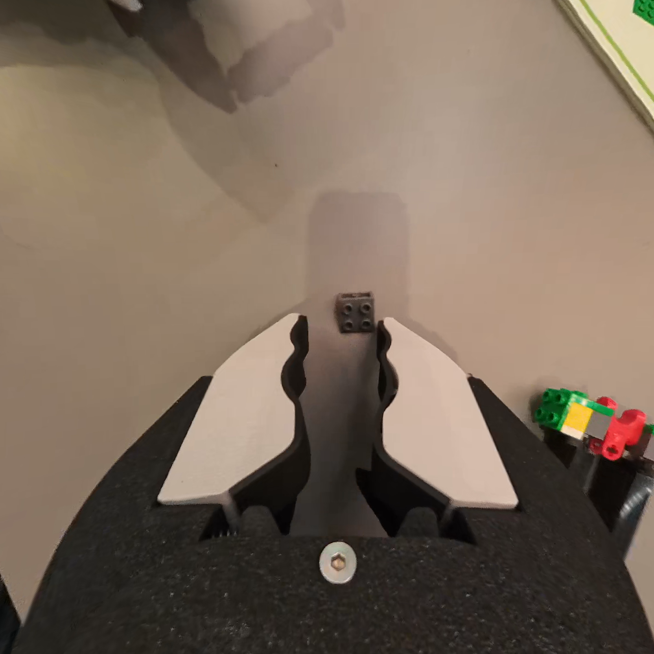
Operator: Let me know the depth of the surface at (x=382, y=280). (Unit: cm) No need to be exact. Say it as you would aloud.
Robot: fifteen centimetres
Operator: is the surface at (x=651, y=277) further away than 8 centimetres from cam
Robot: yes
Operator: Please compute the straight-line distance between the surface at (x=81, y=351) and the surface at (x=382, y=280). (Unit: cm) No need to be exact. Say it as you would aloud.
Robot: fifteen centimetres
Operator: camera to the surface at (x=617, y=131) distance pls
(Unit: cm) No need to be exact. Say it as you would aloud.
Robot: fifteen centimetres
